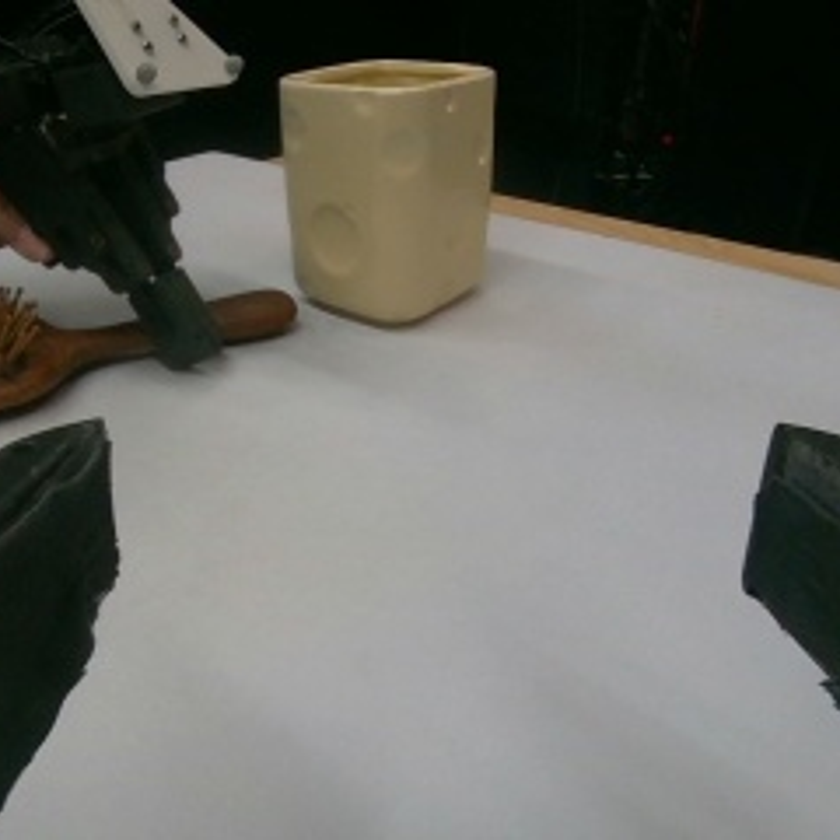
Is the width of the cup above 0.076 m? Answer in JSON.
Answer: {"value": true}
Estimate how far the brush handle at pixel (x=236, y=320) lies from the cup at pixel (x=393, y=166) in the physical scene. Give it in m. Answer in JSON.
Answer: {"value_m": 0.100}
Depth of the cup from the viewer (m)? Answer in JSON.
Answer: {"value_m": 0.324}
